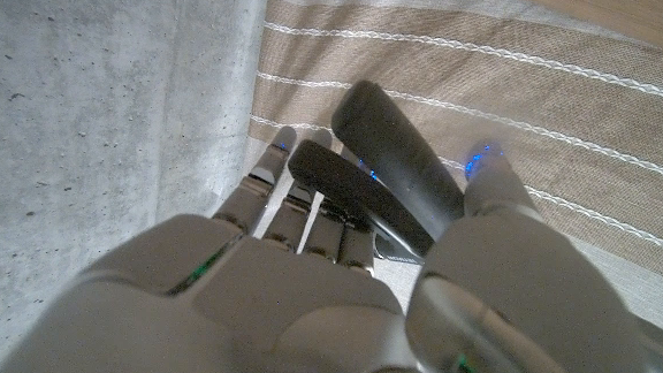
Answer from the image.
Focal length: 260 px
(1) Tell me how far it is between the surface at (545, 141) and the surface at (375, 6). Tell me briefly.
Solution: Roughly 16.2 inches.
(2) For this image, determine the depth of the surface at (218, 85). Tell me briefly.
Solution: 25.7 inches from the camera.
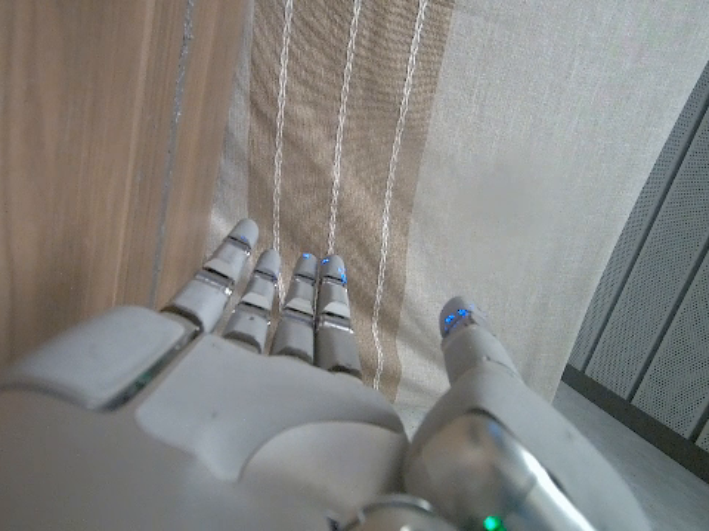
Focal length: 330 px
(3) Tell me how far it is between the surface at (374, 95) and the surface at (144, 255). Tell me briefly.
Solution: Roughly 17.6 inches.
(4) For this image, determine the depth of the surface at (566, 204). Tell me briefly.
Solution: 27.5 inches from the camera.
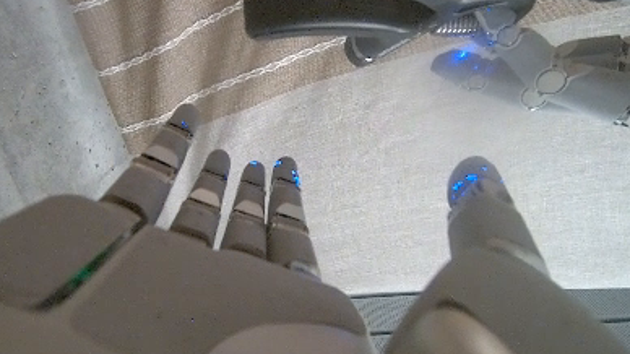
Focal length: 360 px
(5) Tell me how far it is between the surface at (625, 197) and the surface at (60, 151). Tell me briefly.
Solution: Roughly 39.2 inches.
(6) For this image, determine the depth of the surface at (101, 17). Tell me briefly.
Solution: 22.7 inches from the camera.
